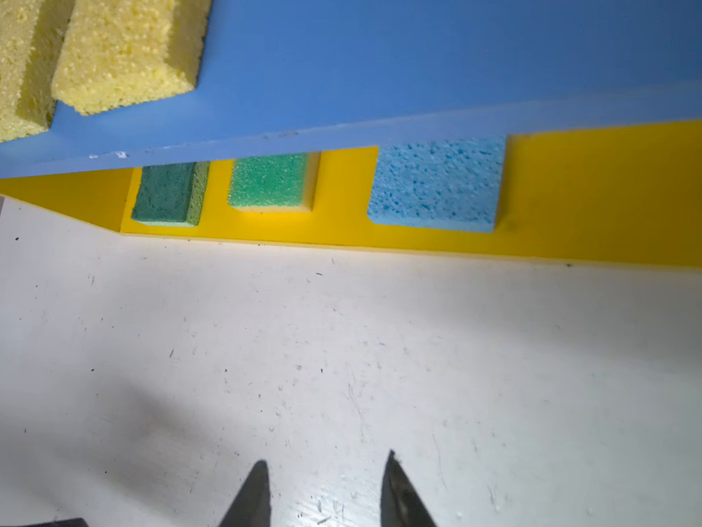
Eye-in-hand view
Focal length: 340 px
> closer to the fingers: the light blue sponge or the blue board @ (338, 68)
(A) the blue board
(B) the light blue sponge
A
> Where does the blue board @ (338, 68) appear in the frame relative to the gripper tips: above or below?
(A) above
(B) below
A
